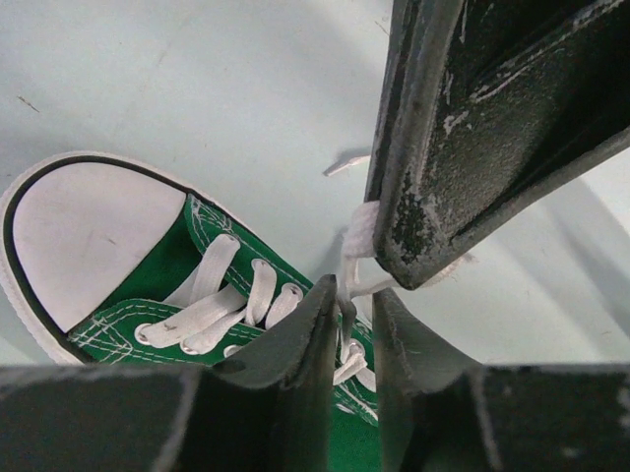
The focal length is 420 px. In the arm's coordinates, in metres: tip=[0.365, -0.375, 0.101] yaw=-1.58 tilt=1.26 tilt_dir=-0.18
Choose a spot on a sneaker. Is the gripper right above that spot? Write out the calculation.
Sneaker: at (144, 280)
Going straight down, the gripper lands at: (350, 287)
Gap right in the image ≈ -0.065 m
Gap up in the image ≈ 0.005 m
Image right, in the arm's axes = (cos(yaw), sin(yaw)) = (cos(-1.58), sin(-1.58)) = (-0.009, -1.000)
Image up, in the arm's axes = (-sin(yaw), cos(yaw)) = (1.000, -0.009)
Move = gap right × image right + gap up × image up = -0.065 × (-0.009, -1.000) + 0.005 × (1.000, -0.009) = (0.006, 0.065) m
Goal = tip + move = (0.365, -0.375) + (0.006, 0.065) = (0.371, -0.310) m
Distance to move = √(0.006² + 0.065²) = 0.065 m
Lined up (within 0.02 m)? 0.065 ≥ 0.02, so no
